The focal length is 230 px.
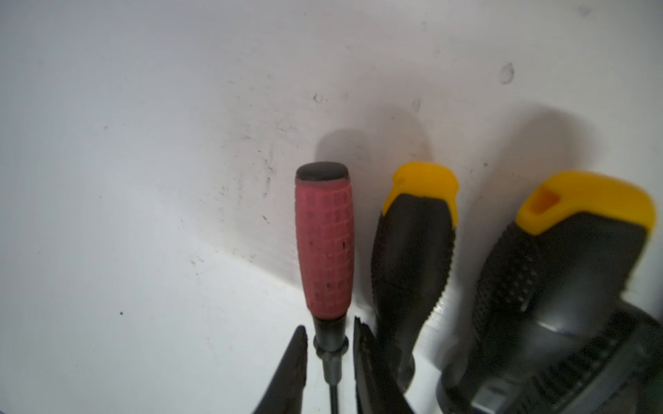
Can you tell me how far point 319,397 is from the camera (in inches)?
4.98

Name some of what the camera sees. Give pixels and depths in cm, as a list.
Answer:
- red-handled screwdriver [325,247]: 7.5 cm

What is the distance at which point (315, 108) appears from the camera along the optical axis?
8.8 centimetres

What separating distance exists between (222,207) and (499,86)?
115 millimetres

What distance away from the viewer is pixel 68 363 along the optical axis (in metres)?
0.169

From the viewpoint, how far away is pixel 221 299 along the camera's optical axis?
122mm

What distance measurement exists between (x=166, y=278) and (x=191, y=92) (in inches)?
3.66

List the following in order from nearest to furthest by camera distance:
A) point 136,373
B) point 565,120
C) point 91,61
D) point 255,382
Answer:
point 565,120 → point 91,61 → point 255,382 → point 136,373

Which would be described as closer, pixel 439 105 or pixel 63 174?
pixel 439 105

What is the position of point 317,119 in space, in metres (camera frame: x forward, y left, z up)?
(0.089, 0.005, 0.030)

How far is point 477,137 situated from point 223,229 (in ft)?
0.363

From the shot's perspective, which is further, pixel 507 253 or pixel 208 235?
pixel 208 235

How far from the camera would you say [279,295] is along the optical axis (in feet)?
0.374

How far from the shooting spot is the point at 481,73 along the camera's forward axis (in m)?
0.075

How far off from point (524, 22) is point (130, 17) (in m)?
0.144

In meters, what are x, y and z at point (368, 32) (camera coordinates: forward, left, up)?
(0.078, -0.013, 0.054)

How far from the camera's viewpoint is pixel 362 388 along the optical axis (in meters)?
0.077

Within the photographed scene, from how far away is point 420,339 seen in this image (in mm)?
106
